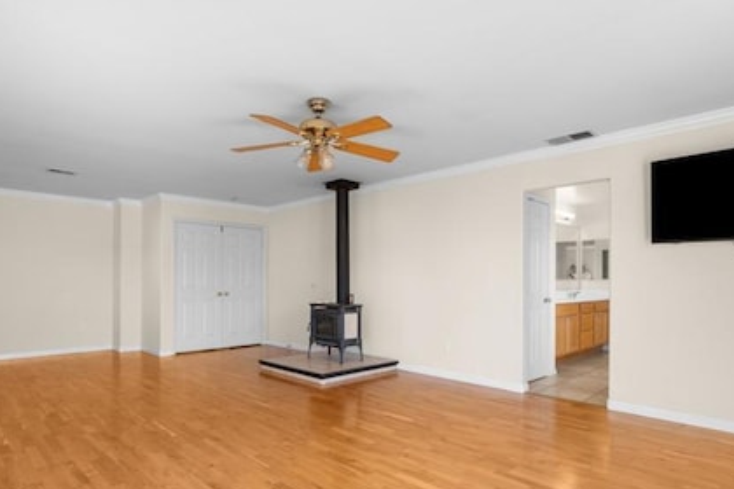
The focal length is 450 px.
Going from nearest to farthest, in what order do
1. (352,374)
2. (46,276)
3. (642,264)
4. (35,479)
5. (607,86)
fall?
(35,479)
(607,86)
(642,264)
(352,374)
(46,276)

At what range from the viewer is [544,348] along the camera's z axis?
18.1 ft

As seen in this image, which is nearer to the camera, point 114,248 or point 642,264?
point 642,264

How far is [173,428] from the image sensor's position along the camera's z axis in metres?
3.47

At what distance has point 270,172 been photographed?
5.68m

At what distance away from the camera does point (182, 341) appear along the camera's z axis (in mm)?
7074

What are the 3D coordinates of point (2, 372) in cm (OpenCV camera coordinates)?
(-460, 163, 546)

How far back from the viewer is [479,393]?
4675mm

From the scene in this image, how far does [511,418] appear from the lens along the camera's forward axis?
385 cm

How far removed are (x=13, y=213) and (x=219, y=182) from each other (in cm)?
323

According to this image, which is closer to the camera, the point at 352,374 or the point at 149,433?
the point at 149,433

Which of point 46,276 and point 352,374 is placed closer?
point 352,374

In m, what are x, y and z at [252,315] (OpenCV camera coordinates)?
(-2.07, 1.29, 8.00)

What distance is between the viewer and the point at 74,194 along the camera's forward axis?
695cm

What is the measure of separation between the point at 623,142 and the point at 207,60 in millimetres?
3597

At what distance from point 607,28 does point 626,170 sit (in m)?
2.03

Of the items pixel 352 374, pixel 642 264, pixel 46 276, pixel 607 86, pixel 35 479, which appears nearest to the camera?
pixel 35 479

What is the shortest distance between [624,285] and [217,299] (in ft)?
19.6

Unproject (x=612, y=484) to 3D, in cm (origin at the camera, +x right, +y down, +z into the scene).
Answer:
(143, 141, 259)

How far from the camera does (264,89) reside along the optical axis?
3.26m

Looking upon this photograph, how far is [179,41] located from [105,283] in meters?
6.08

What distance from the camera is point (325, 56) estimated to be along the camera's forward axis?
283 centimetres

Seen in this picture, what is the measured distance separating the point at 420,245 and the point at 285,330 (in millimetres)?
3201
